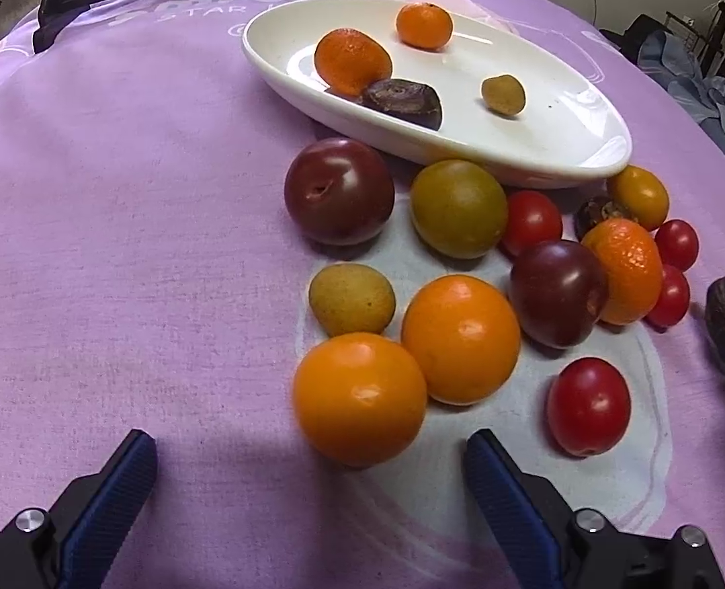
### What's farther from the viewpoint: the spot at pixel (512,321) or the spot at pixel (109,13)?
The spot at pixel (109,13) is more distant.

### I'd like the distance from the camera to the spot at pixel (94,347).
12.1 centimetres, roughly.

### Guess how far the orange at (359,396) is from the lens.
Roughly 9.6 centimetres.

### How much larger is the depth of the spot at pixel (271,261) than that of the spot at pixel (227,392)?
Around 3.2 centimetres deeper.

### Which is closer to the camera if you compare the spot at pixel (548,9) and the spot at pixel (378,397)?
It's the spot at pixel (378,397).

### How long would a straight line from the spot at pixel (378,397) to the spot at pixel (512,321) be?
Roughly 4.8 centimetres in a straight line.

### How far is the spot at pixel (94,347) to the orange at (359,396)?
My estimate is 9.6 centimetres.

